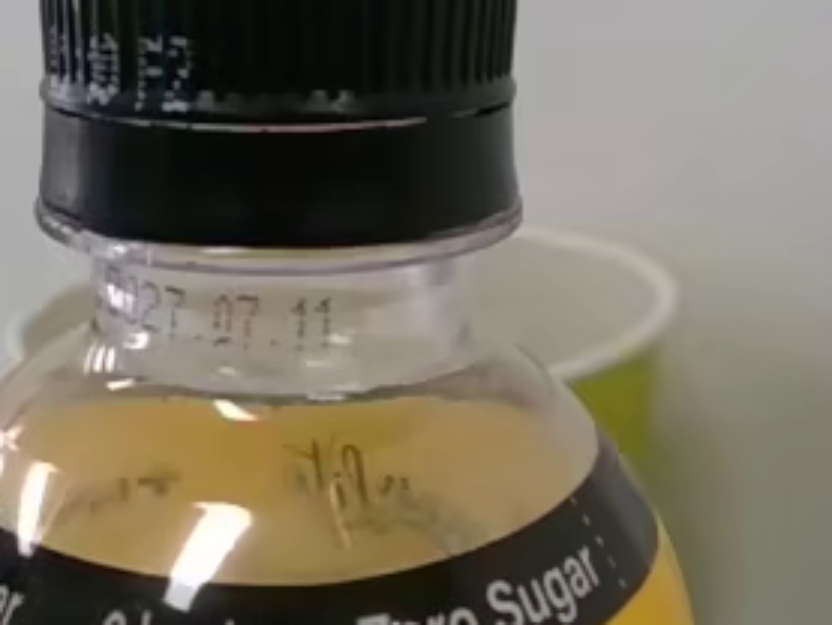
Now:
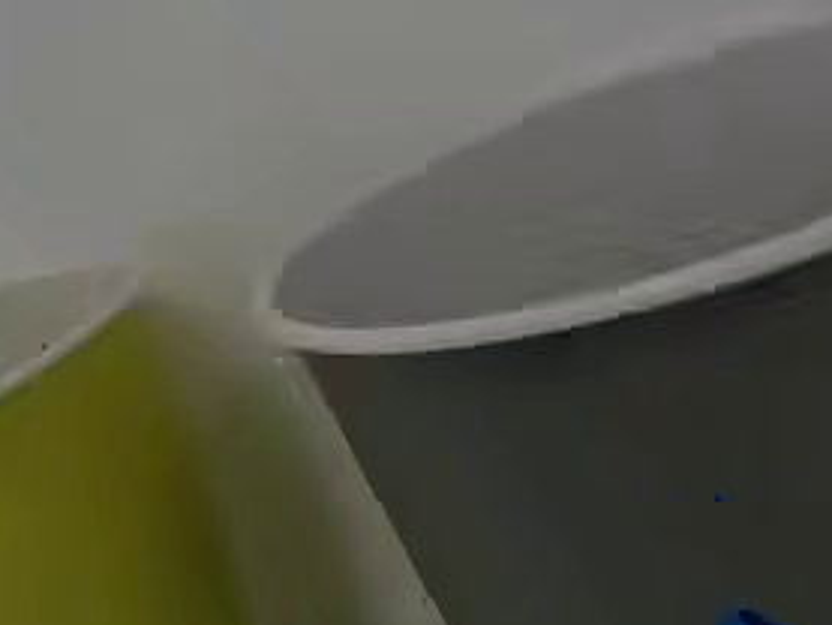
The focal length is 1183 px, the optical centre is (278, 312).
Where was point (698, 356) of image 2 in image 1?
out of view
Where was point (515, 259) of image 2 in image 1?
out of view
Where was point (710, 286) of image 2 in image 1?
out of view
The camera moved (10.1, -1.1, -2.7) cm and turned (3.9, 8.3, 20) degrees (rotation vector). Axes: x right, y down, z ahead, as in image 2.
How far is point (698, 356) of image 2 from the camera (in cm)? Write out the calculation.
Match in image 1: out of view, so can't triangulate
Estimated depth ≈ 20.9 cm
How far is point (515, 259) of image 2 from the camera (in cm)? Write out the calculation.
Match in image 1: out of view, so can't triangulate
Estimated depth ≈ 36.1 cm
